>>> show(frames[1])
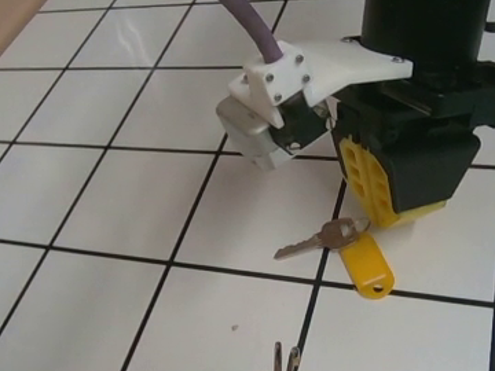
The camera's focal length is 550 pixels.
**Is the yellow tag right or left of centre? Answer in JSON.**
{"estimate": "right"}

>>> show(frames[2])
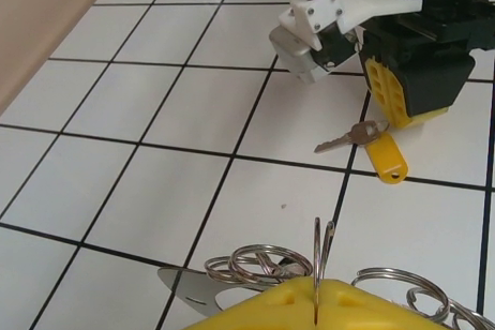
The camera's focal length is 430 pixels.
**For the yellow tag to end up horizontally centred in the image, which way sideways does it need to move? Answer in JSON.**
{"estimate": "left"}

